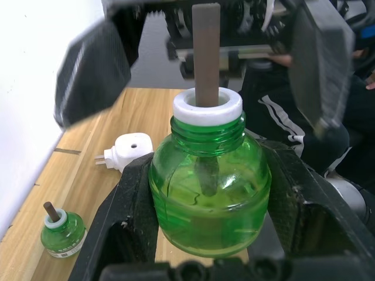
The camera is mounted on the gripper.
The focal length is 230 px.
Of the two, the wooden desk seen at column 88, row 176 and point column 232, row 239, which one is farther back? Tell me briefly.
The wooden desk seen at column 88, row 176, it's more distant.
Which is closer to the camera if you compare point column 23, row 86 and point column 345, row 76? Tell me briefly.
Looks like point column 345, row 76.
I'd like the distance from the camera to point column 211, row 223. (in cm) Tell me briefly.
Roughly 7.2 centimetres.
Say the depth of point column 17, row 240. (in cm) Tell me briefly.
Roughly 25.5 centimetres.
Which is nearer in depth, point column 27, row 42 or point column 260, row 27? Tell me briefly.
The nearer one is point column 260, row 27.
